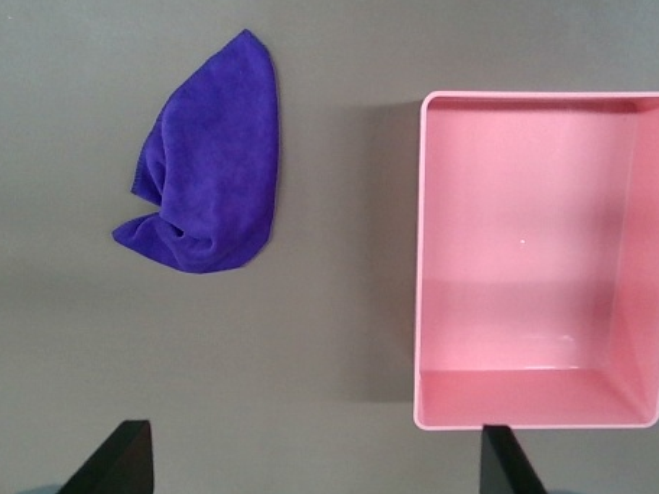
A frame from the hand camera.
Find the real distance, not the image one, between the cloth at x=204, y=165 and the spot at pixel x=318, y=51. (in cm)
15.9
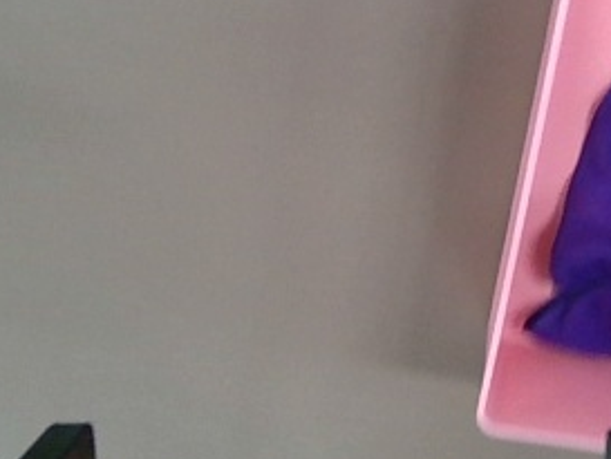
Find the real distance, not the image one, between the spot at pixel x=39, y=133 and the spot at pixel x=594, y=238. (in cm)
38.3
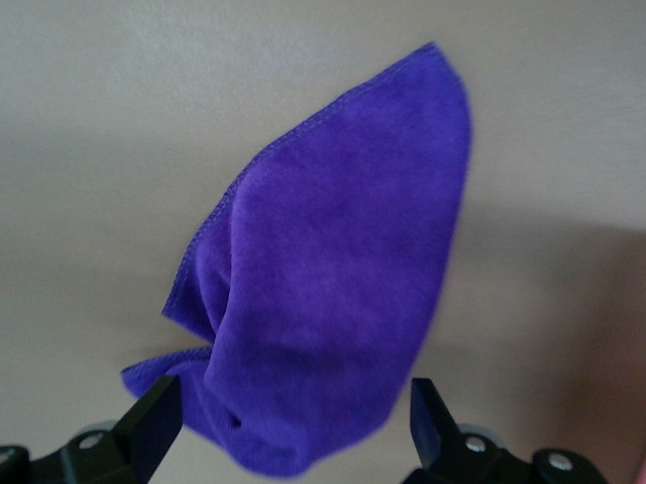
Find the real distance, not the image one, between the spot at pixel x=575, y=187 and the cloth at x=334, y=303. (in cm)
13.5
